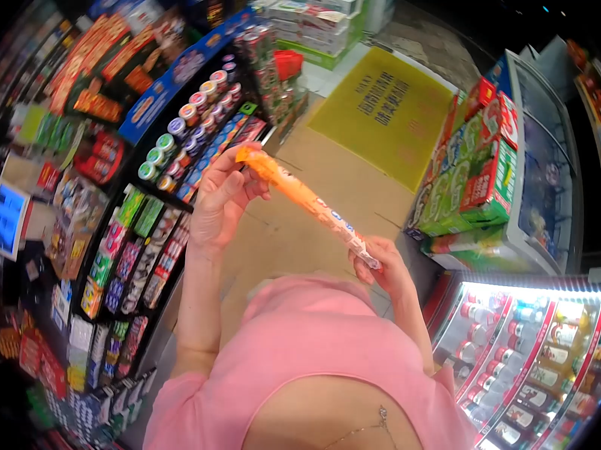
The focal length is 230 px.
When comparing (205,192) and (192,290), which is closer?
(205,192)

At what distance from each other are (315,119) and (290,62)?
0.51m

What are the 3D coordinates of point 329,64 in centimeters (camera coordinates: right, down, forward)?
(22.3, -121.2, 141.9)

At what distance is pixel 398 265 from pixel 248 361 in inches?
10.31

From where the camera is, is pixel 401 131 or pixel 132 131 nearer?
pixel 132 131

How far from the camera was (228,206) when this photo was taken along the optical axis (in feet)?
0.92

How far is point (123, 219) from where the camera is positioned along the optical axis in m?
0.63

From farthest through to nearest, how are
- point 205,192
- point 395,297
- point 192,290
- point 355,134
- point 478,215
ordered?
point 355,134 → point 478,215 → point 395,297 → point 192,290 → point 205,192

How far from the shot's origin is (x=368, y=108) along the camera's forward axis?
1432mm

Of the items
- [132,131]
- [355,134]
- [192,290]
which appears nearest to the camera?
[192,290]

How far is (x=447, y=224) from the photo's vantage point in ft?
2.83

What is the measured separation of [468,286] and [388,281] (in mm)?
1009

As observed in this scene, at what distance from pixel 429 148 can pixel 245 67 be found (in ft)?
4.36

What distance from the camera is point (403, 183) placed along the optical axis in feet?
4.37

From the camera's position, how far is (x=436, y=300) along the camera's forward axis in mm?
1177

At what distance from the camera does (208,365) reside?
23.8cm

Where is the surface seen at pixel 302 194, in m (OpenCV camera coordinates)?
(0.002, -0.037, 0.272)

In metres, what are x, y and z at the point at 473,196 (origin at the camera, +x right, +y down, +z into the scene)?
(0.650, -0.110, 0.683)

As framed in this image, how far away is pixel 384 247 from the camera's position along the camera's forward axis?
0.35m

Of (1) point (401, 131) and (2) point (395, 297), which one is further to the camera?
(1) point (401, 131)

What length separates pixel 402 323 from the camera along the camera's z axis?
357 mm

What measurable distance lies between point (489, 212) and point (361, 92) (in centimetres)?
130.7

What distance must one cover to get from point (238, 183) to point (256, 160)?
0.119 feet
